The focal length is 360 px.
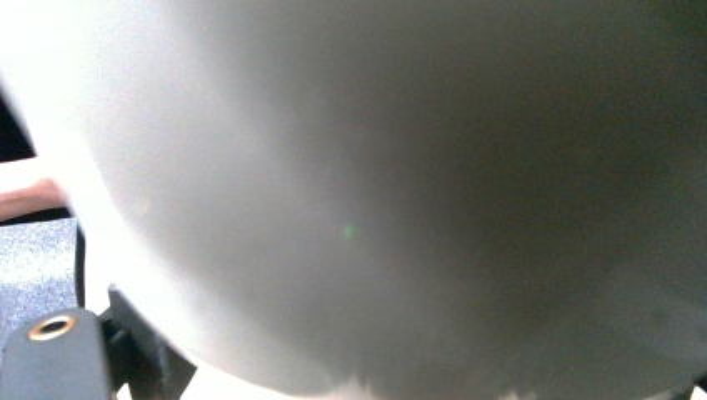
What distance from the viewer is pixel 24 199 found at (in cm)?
34.1

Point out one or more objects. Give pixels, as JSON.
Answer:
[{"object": "canister wall", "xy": [401, 182]}]
